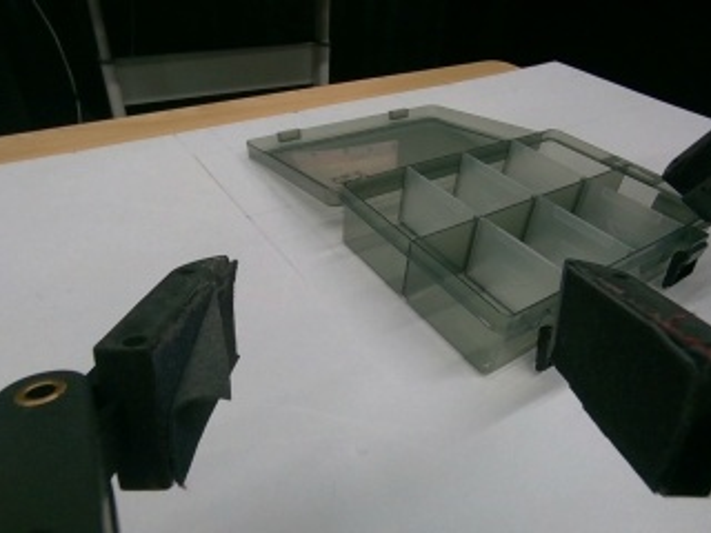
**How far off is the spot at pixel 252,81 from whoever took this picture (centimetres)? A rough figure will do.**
169 cm.

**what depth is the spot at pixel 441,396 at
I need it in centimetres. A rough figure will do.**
22 cm.

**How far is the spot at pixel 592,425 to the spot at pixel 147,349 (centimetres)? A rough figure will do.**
21 cm.

